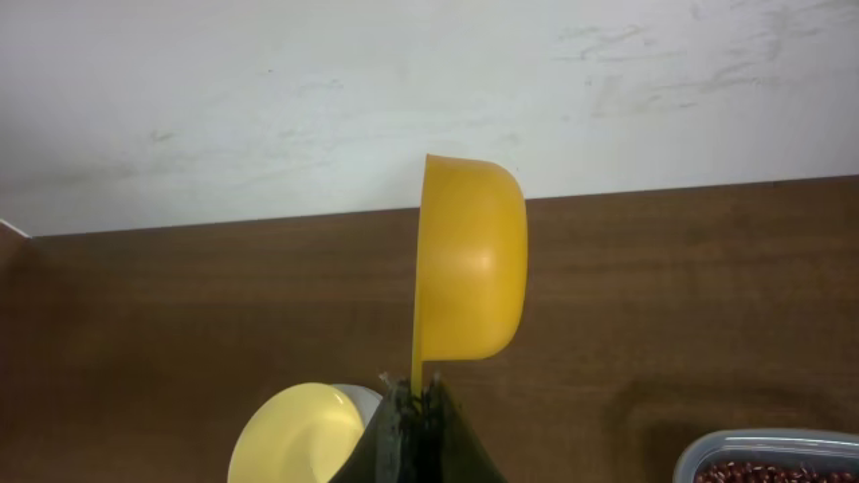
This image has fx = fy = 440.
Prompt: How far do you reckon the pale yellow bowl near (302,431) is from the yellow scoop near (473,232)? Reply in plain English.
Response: The straight-line distance between the pale yellow bowl near (302,431) and the yellow scoop near (473,232) is 36.6 centimetres.

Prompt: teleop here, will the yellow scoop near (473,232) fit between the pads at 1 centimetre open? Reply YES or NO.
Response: NO.

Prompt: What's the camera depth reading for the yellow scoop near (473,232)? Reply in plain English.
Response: Seen from the camera, the yellow scoop near (473,232) lies at a depth of 10.2 centimetres.

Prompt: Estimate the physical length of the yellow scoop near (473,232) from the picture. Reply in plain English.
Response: A ruler laid along the yellow scoop near (473,232) would read about 5.0 centimetres.

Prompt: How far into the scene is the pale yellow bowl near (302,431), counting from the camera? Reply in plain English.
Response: Relative to the camera, the pale yellow bowl near (302,431) sits at a depth of 39.8 centimetres.

